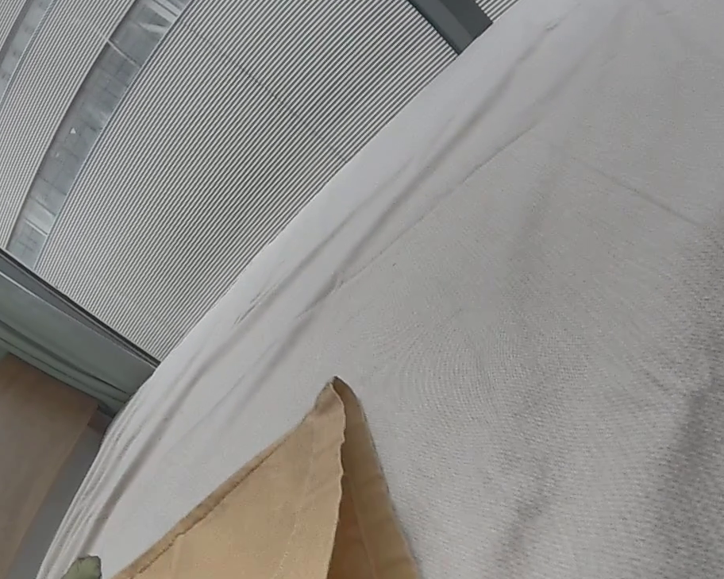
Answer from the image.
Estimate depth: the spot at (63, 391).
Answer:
118 centimeters
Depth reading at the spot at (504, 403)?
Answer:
16 centimeters
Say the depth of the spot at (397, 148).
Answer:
62 centimeters
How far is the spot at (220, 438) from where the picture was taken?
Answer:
36 centimeters
